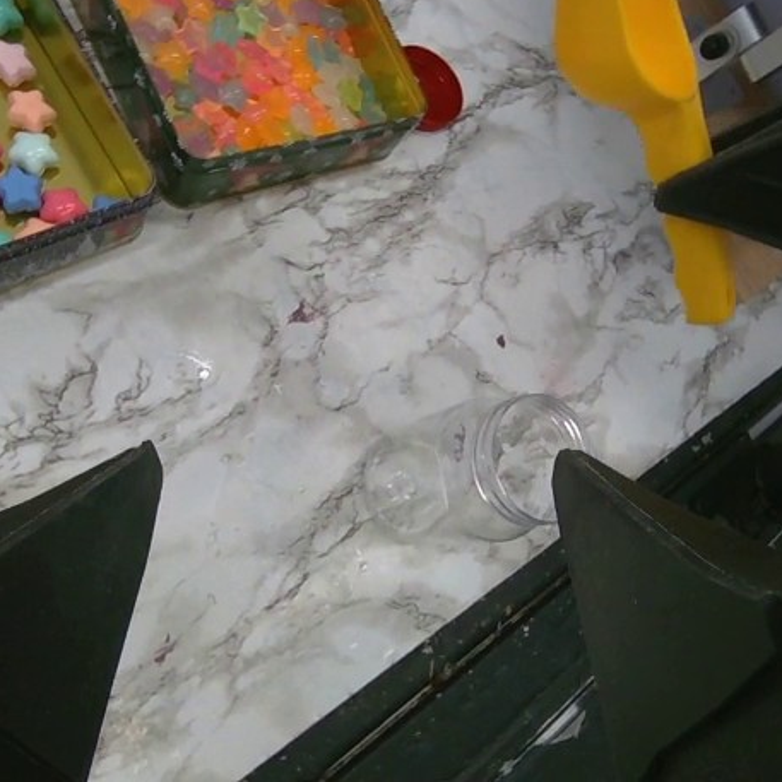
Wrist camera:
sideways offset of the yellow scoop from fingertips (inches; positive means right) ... +4
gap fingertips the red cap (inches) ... 17
